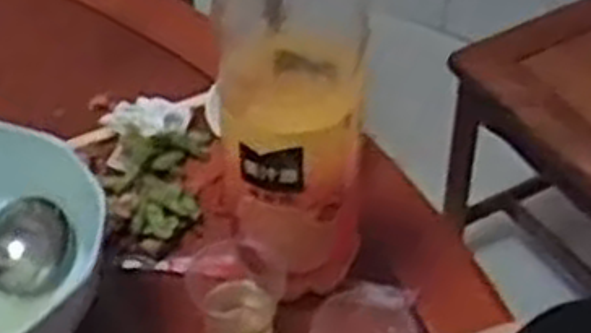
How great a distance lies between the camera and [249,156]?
74.8cm

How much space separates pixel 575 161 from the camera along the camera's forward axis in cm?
144.3

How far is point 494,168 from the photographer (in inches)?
62.87

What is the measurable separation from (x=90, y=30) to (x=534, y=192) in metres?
0.789

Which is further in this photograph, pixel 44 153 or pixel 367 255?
pixel 367 255

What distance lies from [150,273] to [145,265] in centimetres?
1.0

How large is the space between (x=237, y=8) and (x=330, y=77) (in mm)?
880

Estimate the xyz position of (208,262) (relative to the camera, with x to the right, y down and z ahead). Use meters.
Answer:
(-0.066, 0.072, 0.875)

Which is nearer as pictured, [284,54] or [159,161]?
[284,54]

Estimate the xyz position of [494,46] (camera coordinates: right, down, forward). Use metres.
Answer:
(0.231, -0.140, 1.385)

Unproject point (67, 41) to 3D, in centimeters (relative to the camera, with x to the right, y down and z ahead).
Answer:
(-21.5, -11.8, 108.4)

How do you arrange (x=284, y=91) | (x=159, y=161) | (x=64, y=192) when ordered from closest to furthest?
(x=284, y=91) < (x=64, y=192) < (x=159, y=161)

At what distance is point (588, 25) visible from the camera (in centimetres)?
148.2

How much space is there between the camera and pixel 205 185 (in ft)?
3.046

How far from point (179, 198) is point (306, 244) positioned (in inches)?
4.19

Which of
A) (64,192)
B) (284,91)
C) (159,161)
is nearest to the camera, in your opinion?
(284,91)

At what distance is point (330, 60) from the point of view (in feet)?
2.586

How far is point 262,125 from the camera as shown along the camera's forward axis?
72.8 centimetres

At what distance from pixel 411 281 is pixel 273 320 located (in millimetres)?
126

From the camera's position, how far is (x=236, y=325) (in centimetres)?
81.6

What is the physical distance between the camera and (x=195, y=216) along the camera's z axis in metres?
0.901

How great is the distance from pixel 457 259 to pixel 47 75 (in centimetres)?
41.7
